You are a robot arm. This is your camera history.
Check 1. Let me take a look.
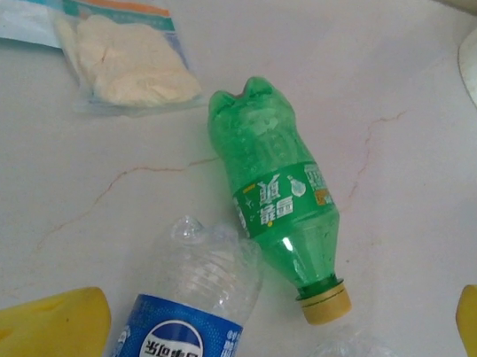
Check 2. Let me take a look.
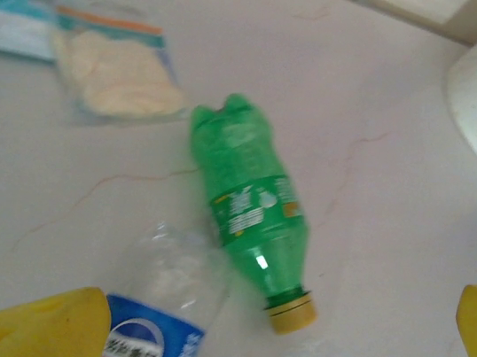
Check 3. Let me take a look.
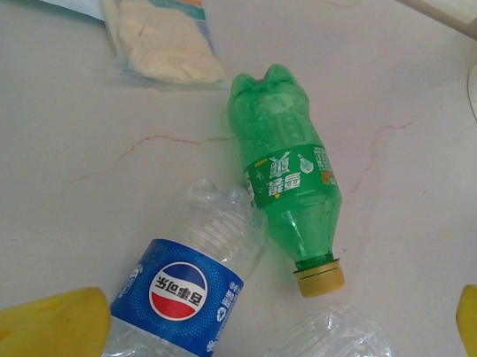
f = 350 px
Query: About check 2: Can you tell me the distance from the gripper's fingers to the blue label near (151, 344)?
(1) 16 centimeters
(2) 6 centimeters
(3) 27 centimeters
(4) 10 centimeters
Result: (4) 10 centimeters
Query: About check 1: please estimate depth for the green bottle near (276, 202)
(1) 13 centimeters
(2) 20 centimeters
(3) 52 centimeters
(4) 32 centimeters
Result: (2) 20 centimeters
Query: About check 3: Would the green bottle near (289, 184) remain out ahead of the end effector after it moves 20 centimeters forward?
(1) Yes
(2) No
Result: (2) No
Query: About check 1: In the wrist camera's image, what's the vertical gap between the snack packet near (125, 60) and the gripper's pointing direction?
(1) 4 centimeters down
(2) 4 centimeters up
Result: (2) 4 centimeters up
